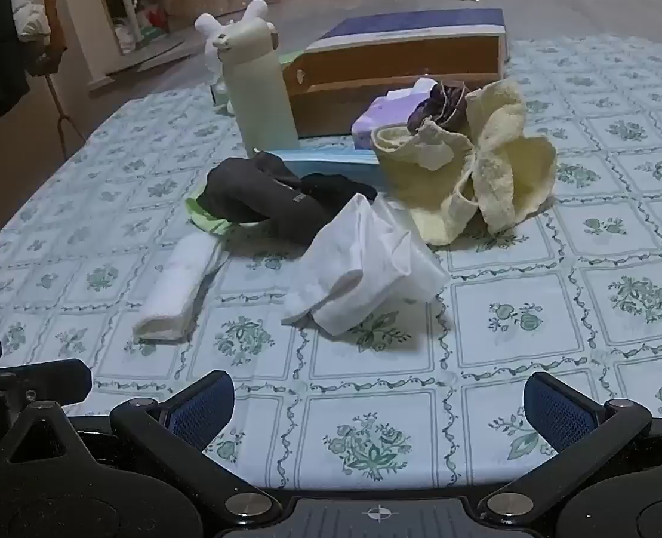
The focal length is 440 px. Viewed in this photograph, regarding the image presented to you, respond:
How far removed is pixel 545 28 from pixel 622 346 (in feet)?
2.747

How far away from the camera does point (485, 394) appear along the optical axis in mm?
255

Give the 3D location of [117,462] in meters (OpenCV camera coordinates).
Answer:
(-0.047, 0.041, 0.082)

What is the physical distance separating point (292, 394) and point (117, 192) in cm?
46.9

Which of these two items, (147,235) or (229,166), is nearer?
(229,166)

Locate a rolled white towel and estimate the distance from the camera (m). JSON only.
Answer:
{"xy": [177, 289], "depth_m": 0.363}

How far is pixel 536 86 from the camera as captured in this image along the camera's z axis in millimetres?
558

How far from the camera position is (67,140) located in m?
1.632

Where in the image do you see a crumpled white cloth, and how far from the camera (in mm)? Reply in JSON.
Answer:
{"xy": [368, 268], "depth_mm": 281}

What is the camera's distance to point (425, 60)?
65.2 centimetres

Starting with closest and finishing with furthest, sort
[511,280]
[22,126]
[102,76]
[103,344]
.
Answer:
[511,280], [103,344], [22,126], [102,76]

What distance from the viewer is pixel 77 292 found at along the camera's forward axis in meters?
0.439

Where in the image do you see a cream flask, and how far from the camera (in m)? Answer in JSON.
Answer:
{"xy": [258, 89], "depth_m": 0.466}

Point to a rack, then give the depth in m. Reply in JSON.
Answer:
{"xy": [58, 104], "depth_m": 1.523}

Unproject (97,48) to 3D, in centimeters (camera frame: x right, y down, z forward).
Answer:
(-109.9, -99.8, 166.7)

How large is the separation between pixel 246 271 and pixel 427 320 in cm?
17.3

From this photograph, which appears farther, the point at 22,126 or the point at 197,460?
the point at 22,126

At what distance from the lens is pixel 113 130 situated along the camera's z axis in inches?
32.89

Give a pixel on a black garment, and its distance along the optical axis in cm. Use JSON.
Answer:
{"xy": [267, 202], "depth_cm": 37.3}

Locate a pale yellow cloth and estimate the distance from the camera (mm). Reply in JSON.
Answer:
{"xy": [476, 172], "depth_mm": 334}

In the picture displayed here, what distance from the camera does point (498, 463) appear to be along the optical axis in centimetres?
22.0

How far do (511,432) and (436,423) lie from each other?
0.046 meters

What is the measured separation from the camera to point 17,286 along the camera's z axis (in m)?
0.486
